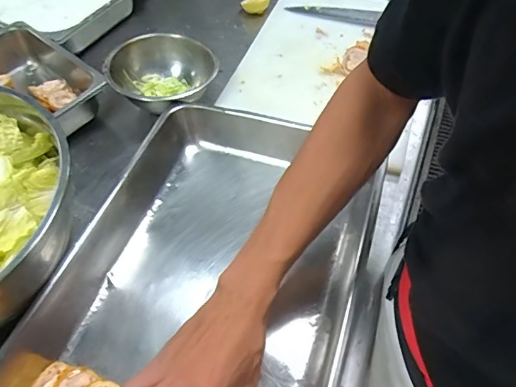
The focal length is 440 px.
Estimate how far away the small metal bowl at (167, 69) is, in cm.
69.6
